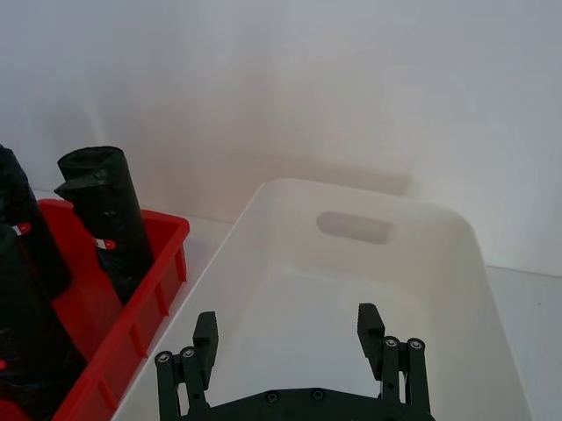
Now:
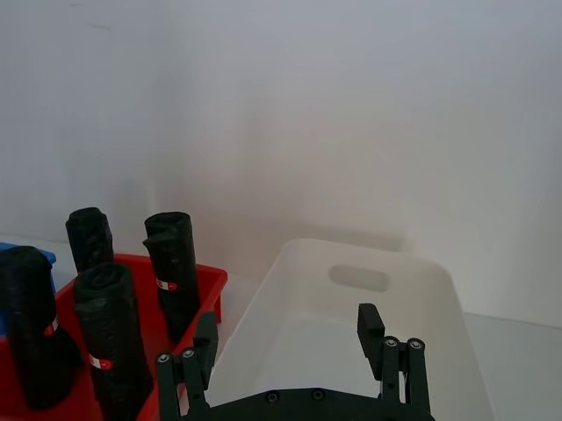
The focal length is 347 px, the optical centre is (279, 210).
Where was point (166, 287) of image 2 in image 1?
[102, 245]
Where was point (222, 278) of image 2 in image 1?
[182, 229]
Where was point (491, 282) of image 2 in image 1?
[516, 231]
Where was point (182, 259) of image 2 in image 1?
[117, 210]
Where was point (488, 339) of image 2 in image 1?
[506, 298]
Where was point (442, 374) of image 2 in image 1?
[455, 355]
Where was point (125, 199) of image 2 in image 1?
[66, 129]
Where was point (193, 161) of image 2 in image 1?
[142, 77]
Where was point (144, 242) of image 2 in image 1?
[57, 190]
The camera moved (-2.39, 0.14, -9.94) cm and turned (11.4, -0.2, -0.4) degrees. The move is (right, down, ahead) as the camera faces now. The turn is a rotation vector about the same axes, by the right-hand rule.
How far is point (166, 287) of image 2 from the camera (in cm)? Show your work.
Same point in image 1: (102, 245)
Lens distortion: small
Corrected for the turn = (102, 245) rotated by (-11.4, 0.2, 0.4) degrees = (96, 316)
Shift in x = 96 - 166 = -70 px
Pixels from centre = 96 - 279 = -183 px
Depth = (focal length * move right - pixels from centre * move ahead) / shift = (347 * (-2.39) - (-183) * (-9.94)) / (-70) = (-829.33 - 1819.02) / (-70) = -2648.35 / (-70) = 37.8 cm
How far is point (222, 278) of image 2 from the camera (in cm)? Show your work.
Same point in image 1: (182, 229)
Lens distortion: small
Corrected for the turn = (182, 229) rotated by (-11.4, 0.2, 0.4) degrees = (180, 299)
Shift in x = 180 - 222 = -42 px
Pixels from centre = 180 - 279 = -99 px
Depth = (focal length * move right - pixels from centre * move ahead) / shift = (347 * (-2.39) - (-99) * (-9.94)) / (-42) = (-829.33 - 984.06) / (-42) = -1813.39 / (-42) = 43.2 cm
